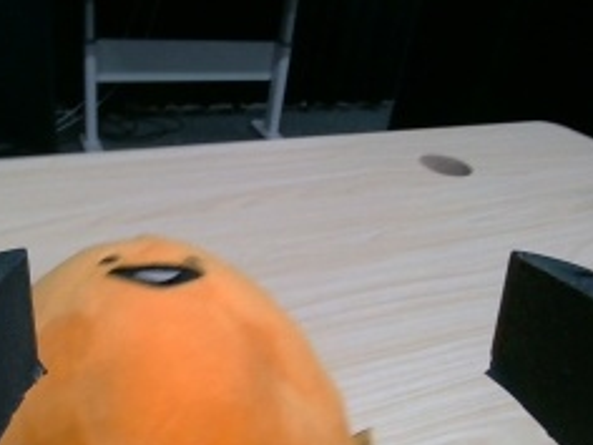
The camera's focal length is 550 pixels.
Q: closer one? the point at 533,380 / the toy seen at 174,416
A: the point at 533,380
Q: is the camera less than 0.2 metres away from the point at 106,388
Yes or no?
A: yes
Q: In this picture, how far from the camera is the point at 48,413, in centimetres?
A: roughly 11.0 centimetres
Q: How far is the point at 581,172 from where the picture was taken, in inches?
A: roughly 23.2 inches
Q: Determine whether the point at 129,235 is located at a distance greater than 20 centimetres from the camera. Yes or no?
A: yes
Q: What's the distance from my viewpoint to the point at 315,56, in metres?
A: roughly 2.220 metres
